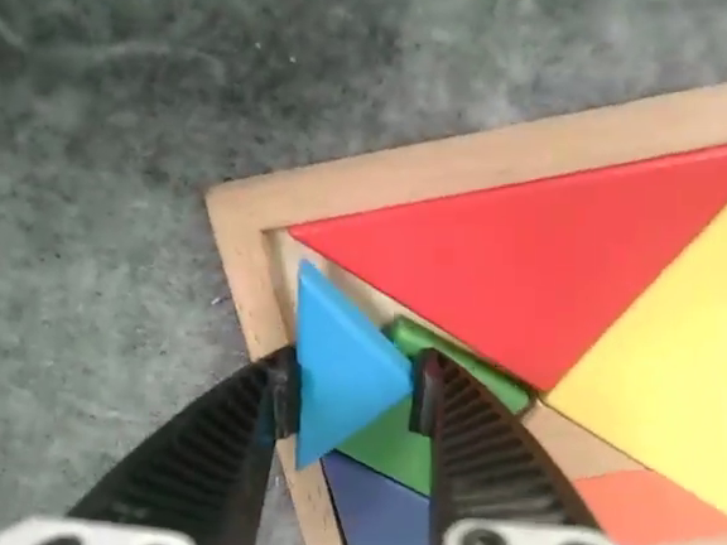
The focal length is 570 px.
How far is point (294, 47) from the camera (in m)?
0.107
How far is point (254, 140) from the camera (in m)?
0.113
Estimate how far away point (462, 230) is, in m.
0.115
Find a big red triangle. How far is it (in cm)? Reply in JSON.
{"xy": [523, 270], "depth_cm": 11.9}
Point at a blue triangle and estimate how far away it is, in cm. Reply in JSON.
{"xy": [356, 375], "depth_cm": 11.5}
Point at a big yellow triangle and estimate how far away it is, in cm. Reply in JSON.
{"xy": [651, 390], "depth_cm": 13.3}
